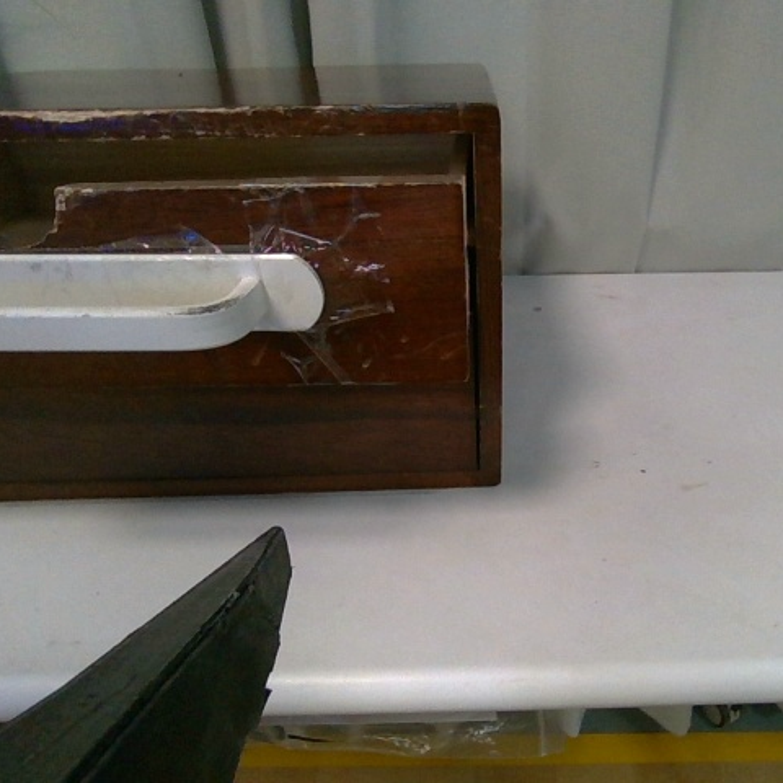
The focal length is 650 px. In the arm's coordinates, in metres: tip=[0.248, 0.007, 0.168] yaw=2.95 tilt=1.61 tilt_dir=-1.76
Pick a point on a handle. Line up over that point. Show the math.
Handle: pixel (30, 300)
Spot straight below the gripper: below the picture
Gap right in the picture: about -0.174 m
Gap up in the picture: about 0.143 m
Picture right, in the arm's axes = (cos(yaw), sin(yaw)) = (cos(2.95), sin(2.95)) = (-0.982, 0.190)
Picture up, in the arm's axes = (-sin(yaw), cos(yaw)) = (-0.190, -0.982)
Move = gap right * picture right + gap up * picture up = -0.174 * (-0.982, 0.190) + 0.143 * (-0.190, -0.982) = (0.144, -0.173) m
Target = tip + move = (0.248, 0.007) + (0.144, -0.173) = (0.392, -0.166) m
Distance to move = sqrt(0.144^2 + (-0.173)^2) = 0.225 m
Already lined up (within 0.02 m)? 0.225 >= 0.02, so no
